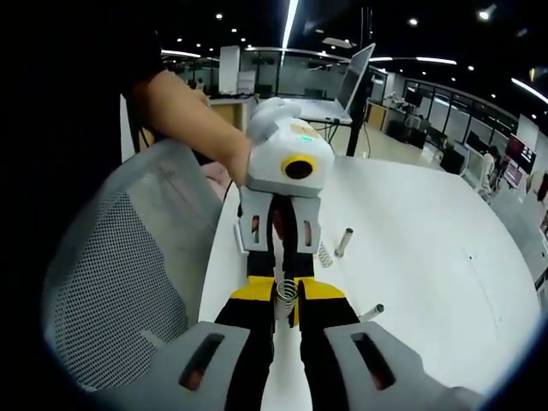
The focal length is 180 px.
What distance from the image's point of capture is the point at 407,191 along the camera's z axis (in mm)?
464

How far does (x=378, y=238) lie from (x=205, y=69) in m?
5.795

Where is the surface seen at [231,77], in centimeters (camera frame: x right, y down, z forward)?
(-145.6, -364.5, 424.4)

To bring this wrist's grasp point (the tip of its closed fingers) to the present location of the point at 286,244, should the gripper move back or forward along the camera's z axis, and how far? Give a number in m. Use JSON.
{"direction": "forward", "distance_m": 0.058}

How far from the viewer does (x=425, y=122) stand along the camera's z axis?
11.394ft

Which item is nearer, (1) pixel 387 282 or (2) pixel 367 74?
(1) pixel 387 282

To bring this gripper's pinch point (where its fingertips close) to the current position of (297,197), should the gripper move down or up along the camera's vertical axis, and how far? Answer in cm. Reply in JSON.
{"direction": "up", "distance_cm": 6.7}

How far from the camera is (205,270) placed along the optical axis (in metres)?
0.268

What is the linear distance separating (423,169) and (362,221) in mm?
587

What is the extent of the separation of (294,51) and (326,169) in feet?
18.803

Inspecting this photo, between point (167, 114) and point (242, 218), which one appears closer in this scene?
point (242, 218)

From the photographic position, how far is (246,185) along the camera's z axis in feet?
0.558

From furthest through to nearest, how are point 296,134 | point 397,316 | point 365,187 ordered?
point 365,187, point 397,316, point 296,134

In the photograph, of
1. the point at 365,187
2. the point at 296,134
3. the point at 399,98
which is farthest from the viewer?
the point at 399,98

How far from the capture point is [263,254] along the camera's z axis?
0.152 meters

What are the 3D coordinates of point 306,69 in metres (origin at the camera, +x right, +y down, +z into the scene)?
(0.732, -3.802, 4.160)

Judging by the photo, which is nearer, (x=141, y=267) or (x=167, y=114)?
(x=141, y=267)

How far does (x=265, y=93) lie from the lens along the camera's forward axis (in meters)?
4.634

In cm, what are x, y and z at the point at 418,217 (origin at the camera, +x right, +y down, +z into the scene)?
(35.1, 4.0, 36.7)

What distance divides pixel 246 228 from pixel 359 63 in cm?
56.9

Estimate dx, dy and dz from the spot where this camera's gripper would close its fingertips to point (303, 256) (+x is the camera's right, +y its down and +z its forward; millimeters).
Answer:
(16, -11, 36)

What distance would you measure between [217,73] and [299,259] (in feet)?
18.804

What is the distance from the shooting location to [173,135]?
0.709 ft

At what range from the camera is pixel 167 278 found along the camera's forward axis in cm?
19.2

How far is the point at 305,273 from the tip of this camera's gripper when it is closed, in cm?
3.4

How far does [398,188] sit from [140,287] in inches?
24.89

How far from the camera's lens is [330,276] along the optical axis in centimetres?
24.7
